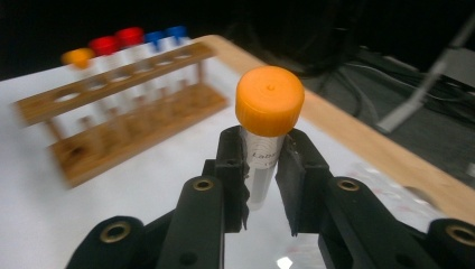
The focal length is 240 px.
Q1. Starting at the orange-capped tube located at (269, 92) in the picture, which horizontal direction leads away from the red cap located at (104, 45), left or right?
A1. Right

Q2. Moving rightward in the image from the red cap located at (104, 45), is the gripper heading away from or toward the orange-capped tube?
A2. Toward

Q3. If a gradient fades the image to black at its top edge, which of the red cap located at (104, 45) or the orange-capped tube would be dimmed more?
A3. The red cap

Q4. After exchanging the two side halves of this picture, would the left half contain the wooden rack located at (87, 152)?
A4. No

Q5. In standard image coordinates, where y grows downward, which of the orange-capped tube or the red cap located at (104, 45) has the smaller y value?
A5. The red cap

